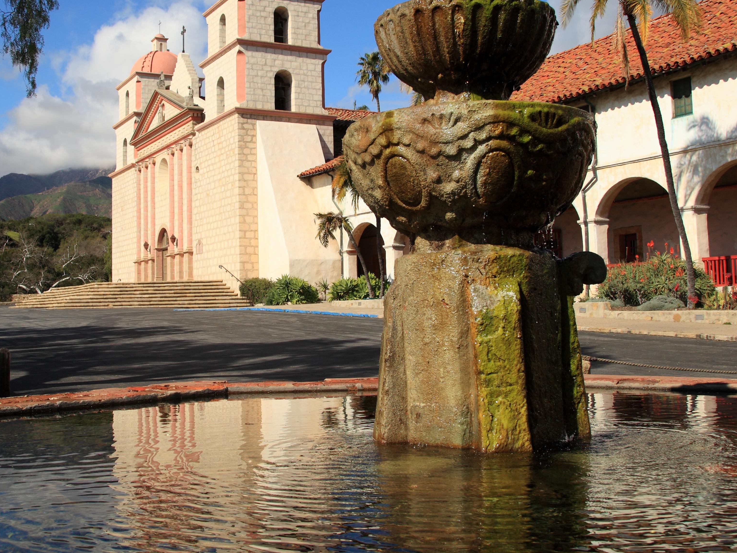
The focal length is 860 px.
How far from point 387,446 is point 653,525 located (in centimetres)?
182

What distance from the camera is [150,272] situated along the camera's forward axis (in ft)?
141

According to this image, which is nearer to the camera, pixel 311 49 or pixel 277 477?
pixel 277 477

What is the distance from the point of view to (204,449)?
455cm

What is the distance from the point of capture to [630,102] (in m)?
21.7

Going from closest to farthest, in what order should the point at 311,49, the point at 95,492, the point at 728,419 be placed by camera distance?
the point at 95,492, the point at 728,419, the point at 311,49

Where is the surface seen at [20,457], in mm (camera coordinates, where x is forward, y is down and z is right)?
(4328, 930, -1787)

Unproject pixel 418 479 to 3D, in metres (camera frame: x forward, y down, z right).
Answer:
(3.72, 0.85, 0.20)

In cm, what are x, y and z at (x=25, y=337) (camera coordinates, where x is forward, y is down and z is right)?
(1806, 132, -738)

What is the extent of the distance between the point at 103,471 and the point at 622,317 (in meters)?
16.4

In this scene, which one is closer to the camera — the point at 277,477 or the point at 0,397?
the point at 277,477

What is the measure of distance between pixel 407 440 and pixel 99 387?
17.9 feet

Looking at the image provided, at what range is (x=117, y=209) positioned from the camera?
47.0 metres

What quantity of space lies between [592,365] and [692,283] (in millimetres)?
9767

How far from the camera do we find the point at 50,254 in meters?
61.5

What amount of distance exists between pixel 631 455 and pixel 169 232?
38183 mm

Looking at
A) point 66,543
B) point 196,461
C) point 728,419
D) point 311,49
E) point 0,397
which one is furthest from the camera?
point 311,49

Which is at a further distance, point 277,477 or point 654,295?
point 654,295

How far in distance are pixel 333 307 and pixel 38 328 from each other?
9.16 m

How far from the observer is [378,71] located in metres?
39.3

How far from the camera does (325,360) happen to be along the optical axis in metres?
11.7

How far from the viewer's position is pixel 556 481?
3.67 metres

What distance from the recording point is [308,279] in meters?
32.4
